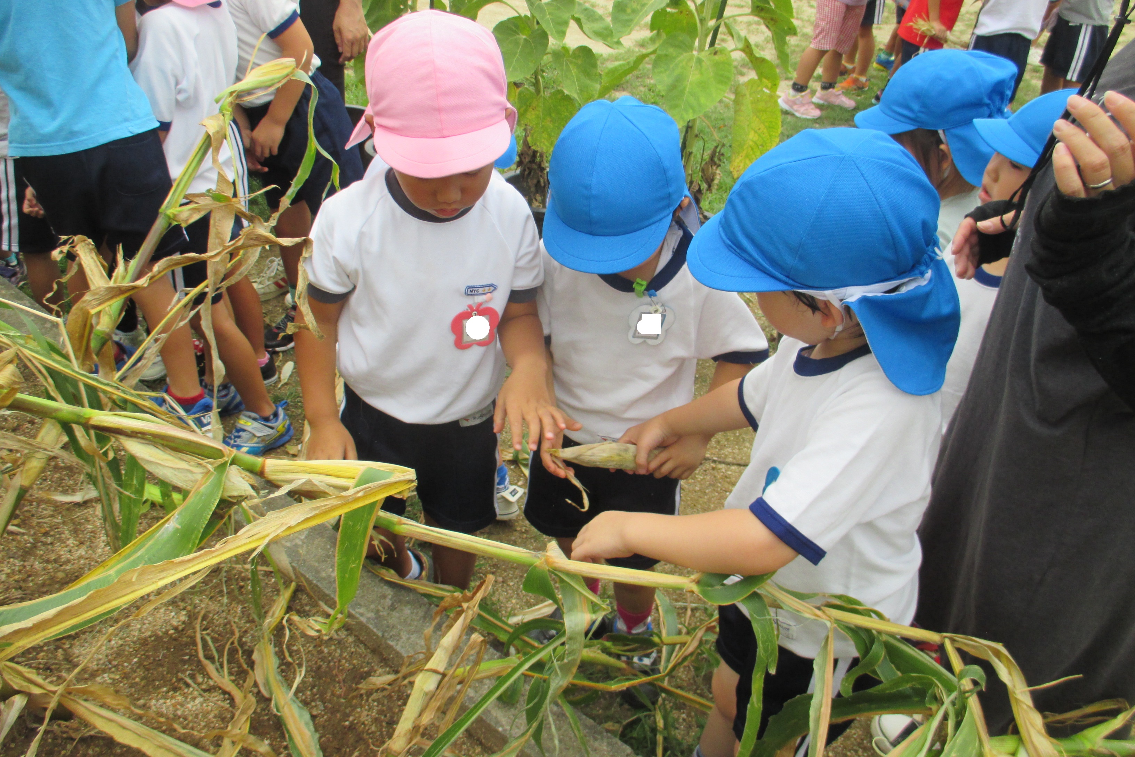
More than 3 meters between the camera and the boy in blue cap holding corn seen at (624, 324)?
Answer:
No
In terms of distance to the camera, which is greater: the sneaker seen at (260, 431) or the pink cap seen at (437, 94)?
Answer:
The sneaker, it's more distant.
